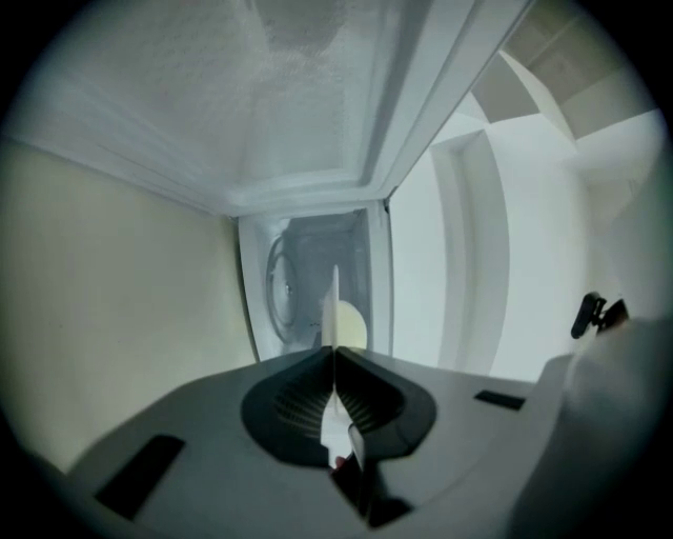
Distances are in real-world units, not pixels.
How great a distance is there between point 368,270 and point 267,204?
17.3 cm

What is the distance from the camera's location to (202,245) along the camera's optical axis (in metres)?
0.176

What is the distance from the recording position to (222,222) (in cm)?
21.6

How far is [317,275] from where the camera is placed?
47.1 cm

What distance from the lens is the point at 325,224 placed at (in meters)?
0.423

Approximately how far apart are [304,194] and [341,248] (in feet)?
0.942

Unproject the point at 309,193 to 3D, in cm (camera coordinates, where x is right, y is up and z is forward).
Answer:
(-3.4, 9.6, 18.7)

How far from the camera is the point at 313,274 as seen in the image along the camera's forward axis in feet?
1.541

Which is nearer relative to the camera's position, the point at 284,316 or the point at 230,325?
the point at 230,325

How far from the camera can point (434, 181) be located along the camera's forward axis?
0.490 meters

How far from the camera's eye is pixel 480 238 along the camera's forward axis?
1.571ft

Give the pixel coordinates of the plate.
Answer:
(334, 299)

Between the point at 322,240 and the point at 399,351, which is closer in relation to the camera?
the point at 322,240

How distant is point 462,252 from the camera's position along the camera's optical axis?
510 mm

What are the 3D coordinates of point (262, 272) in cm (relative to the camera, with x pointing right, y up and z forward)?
(-12.2, -0.5, 24.6)

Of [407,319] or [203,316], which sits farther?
[407,319]

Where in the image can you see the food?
[350,328]

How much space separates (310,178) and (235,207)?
0.118 m

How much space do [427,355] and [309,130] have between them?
2.466ft
